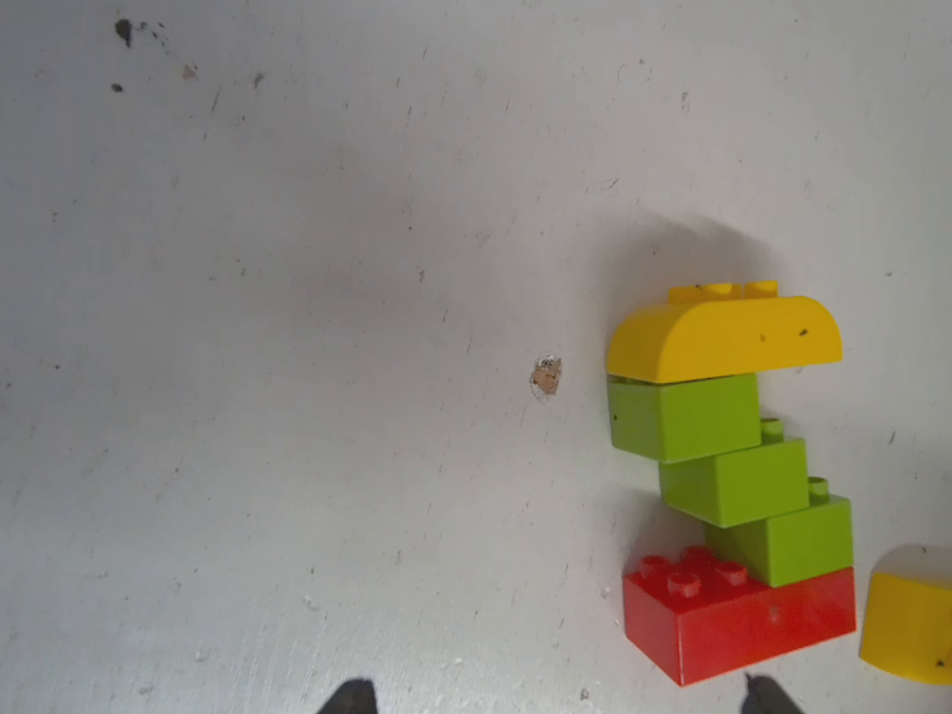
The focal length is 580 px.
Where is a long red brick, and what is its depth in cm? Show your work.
Pixel: (738, 624)
Opposite edges: (624, 630), (854, 579)
Apparent size = √((854 − 624)² + (630 − 579)²) = 236 px
Real size ≈ 7.1 cm
Depth = focal length × real size / apparent size = 580 × 7.1 / 236 = 17.4 cm
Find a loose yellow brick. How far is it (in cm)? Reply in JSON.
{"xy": [934, 629], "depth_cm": 21.4}
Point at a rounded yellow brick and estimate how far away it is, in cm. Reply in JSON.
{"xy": [724, 339], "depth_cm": 16.4}
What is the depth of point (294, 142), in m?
0.15
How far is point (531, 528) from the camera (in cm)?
17.8
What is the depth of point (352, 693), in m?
0.09
